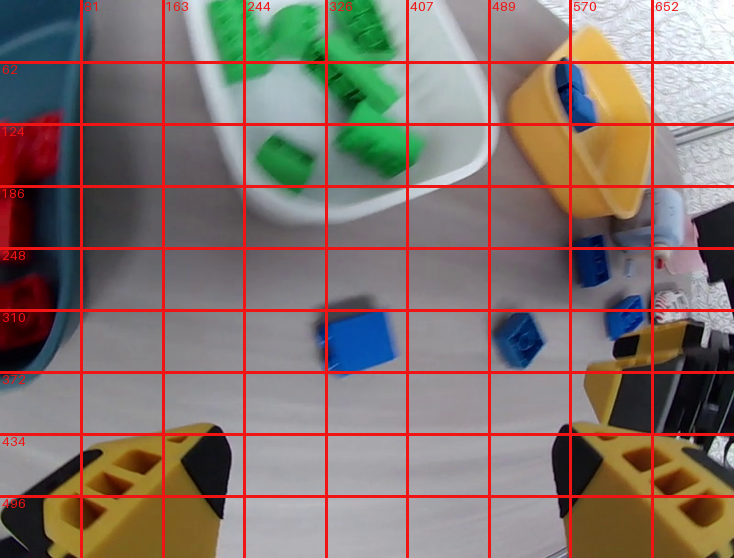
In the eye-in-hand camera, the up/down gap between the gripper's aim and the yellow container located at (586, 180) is 2.3 cm up.
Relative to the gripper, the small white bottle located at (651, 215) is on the right.
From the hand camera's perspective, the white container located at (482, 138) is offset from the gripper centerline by 5.5 cm up.
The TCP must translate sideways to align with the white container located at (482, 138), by 6.2 cm to the right.
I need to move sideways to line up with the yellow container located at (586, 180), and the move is 17.1 cm to the right.
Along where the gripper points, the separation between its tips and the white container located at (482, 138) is 17.7 cm.
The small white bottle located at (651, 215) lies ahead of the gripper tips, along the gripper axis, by 27.0 cm.
